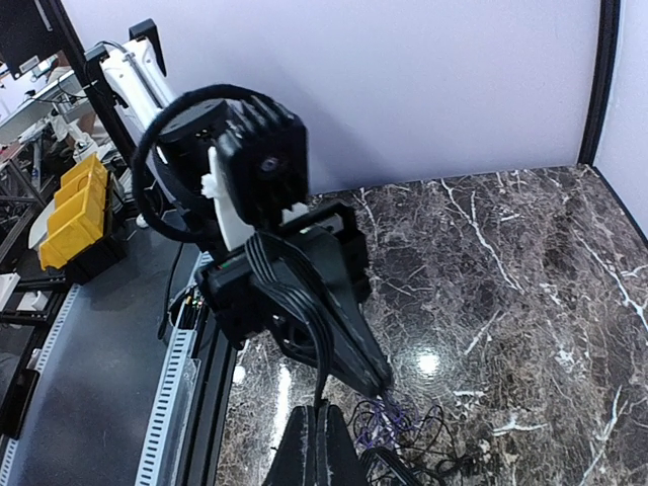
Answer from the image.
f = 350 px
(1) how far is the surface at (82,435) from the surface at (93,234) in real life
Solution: 405 mm
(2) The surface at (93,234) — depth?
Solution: 633 mm
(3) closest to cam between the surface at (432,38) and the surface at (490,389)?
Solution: The surface at (490,389)
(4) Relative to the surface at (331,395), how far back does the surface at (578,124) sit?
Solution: 152 mm
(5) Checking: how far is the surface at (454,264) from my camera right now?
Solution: 505 mm
